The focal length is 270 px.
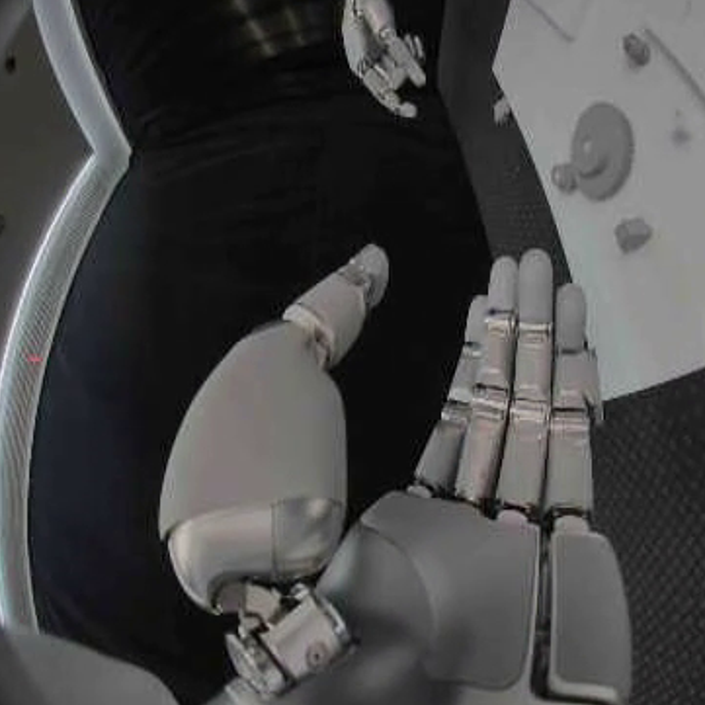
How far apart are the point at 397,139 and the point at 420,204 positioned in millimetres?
360

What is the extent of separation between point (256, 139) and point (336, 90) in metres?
0.502

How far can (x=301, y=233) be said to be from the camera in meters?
0.875

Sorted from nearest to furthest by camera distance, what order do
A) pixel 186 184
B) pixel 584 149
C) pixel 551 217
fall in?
pixel 584 149
pixel 551 217
pixel 186 184

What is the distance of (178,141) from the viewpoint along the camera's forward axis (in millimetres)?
1291

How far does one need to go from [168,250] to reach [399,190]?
37.56 inches

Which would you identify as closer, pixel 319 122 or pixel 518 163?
pixel 518 163

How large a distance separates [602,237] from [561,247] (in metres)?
0.055

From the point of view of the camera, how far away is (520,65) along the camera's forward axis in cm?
19.4

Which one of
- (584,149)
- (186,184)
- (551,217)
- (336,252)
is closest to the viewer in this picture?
(584,149)

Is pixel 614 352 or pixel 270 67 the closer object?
pixel 614 352

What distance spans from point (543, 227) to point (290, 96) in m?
1.592

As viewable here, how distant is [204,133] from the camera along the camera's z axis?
1.264 metres

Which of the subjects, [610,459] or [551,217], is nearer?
[610,459]

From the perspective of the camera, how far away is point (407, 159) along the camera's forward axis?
94.5 centimetres

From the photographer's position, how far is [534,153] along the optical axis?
202 millimetres

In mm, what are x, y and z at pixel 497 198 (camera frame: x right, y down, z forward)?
(187, -166, 292)

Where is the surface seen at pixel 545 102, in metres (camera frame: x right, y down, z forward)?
(0.183, -0.202, 0.169)

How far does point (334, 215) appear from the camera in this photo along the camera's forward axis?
2.845ft

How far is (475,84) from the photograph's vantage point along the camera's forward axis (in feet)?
1.027

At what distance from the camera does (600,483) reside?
14.5 centimetres

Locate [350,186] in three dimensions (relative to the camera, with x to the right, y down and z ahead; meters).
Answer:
(-0.019, -0.491, 0.914)

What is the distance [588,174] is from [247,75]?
69.31 inches
